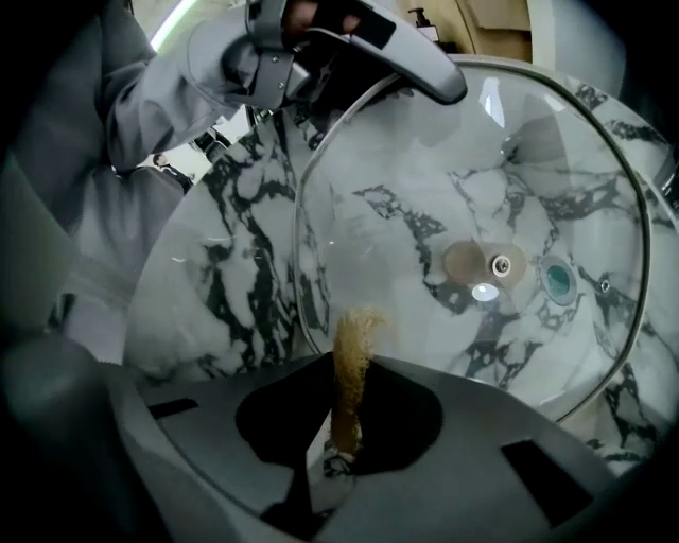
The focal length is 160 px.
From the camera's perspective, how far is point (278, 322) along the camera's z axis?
0.355ft

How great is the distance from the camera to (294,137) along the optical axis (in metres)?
0.154

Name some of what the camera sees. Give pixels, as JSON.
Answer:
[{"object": "scrubber", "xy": [354, 355]}]

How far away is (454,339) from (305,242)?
0.562 feet

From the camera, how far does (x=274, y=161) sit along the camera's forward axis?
121mm

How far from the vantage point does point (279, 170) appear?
0.421 ft

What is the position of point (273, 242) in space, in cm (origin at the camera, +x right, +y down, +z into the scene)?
(-5.3, -2.5, 11.5)

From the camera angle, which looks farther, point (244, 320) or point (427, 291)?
point (427, 291)

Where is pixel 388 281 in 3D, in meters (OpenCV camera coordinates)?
(0.050, 0.007, 0.171)

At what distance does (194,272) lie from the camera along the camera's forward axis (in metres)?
0.060

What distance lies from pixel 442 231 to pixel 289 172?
0.603 ft

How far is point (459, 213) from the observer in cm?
17.0

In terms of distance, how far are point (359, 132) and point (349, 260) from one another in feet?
0.575

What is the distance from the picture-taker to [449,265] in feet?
0.500

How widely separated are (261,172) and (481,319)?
231 mm

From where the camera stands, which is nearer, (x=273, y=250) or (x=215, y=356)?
(x=215, y=356)

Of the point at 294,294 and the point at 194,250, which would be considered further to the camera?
the point at 294,294

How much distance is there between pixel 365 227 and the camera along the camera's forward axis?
0.214 m
